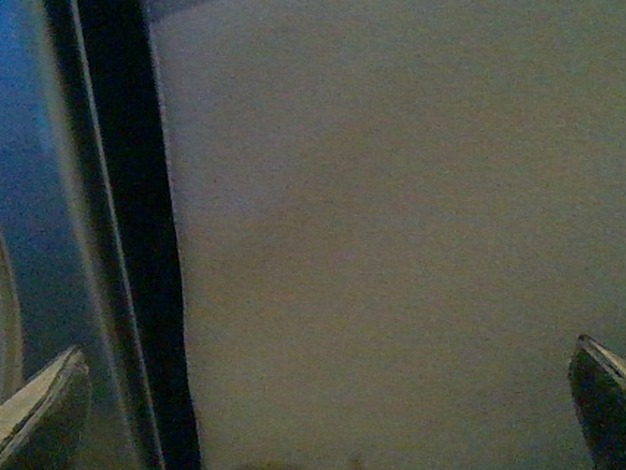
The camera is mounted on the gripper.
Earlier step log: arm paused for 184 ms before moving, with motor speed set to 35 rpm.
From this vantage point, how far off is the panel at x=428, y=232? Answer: ~27.9 cm
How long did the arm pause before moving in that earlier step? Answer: 184 ms
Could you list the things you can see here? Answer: I can see a large plain greyish-beige surface, a dark vertical gap, a bluish surface with a pale edge on the left, and gripper finger tips at the lower sides.
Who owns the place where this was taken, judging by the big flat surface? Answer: I can't tell who owns it, because the photo doesn't show that.
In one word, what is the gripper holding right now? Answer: Nothing
